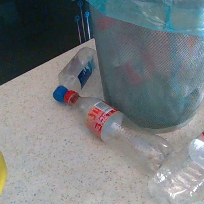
What's the sideways correction so the jaws line up with the bin at pixel <162, 86>?
=> 7.0 cm right
Left of the end effector or right of it, where's the red-labelled bottle at pixel <103, 122>?
=> left
In the direction the fingers point, how far is the bin at pixel <162, 86> ahead of the jaws?
=> 25.8 cm
What distance along the pointing axis separates the jaws from the red-labelled bottle at pixel <103, 122>?
=> 26.7 cm
